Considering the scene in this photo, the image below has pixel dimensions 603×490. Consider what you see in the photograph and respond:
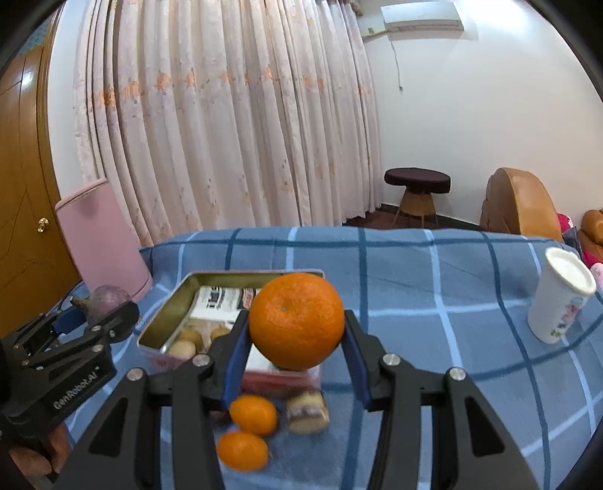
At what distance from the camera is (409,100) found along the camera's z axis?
170.1cm

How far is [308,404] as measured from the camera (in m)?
0.153

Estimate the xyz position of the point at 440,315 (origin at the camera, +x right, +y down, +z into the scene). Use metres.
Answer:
(0.181, 0.071, 0.241)

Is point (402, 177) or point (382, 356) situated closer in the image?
point (382, 356)

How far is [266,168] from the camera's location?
52.00 inches

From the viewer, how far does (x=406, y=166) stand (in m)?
2.105

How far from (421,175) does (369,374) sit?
6.879ft

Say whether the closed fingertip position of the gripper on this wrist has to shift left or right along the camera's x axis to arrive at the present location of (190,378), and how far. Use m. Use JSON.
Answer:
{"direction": "left", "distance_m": 0.035}

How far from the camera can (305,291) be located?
9.9cm

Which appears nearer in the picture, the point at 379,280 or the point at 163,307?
the point at 163,307

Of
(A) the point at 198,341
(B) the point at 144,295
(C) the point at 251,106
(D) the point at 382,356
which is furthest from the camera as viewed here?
(C) the point at 251,106

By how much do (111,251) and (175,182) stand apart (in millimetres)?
751

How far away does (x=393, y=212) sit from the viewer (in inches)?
91.38

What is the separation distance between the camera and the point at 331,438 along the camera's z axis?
0.147m

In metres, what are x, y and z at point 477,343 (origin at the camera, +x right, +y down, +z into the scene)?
(0.208, 0.097, 0.188)

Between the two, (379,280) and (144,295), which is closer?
(379,280)

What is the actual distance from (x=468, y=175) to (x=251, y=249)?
2.373 meters

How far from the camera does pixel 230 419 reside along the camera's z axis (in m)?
0.161

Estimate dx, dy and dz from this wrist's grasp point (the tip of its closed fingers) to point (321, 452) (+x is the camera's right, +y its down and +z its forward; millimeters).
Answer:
(20, 120, 7)

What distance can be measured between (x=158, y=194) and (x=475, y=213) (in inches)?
104.60

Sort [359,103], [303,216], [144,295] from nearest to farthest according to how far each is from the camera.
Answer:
[144,295], [303,216], [359,103]

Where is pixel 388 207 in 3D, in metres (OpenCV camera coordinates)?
(1.044, -0.568, 2.389)

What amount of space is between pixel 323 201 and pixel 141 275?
1.549 m

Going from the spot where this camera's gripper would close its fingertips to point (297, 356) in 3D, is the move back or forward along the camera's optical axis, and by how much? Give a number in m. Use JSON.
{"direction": "back", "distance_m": 0.037}

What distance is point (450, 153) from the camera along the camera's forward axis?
172.6 cm

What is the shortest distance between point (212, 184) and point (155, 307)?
36.53 inches

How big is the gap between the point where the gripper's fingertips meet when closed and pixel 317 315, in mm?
40
